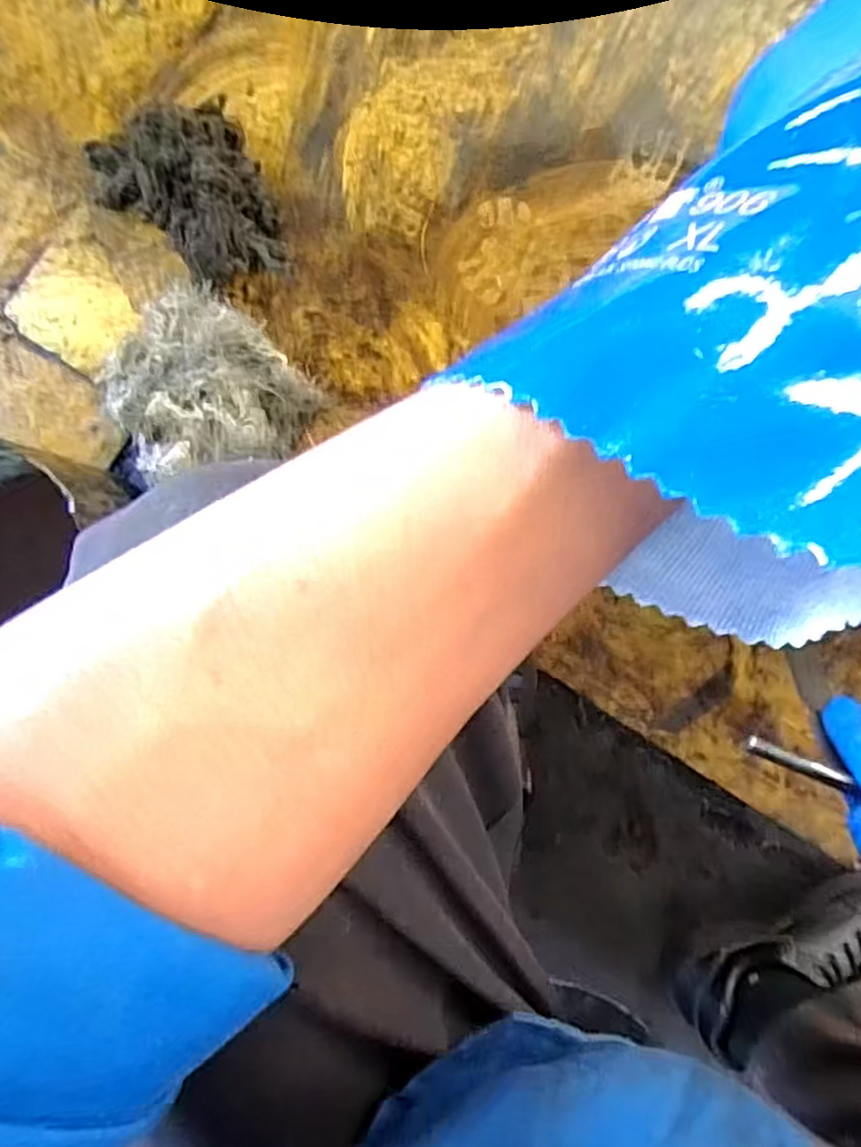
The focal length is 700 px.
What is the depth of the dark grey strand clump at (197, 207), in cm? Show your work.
Opposite edges: (146, 105), (226, 291)
Real size ≈ 19.6 cm
Size in pixels = √((226 - 146)² + (291 - 105)²) = 202 px
Depth = focal length × real size / size in pixels = 700 × 19.6 / 202 = 67.9 cm
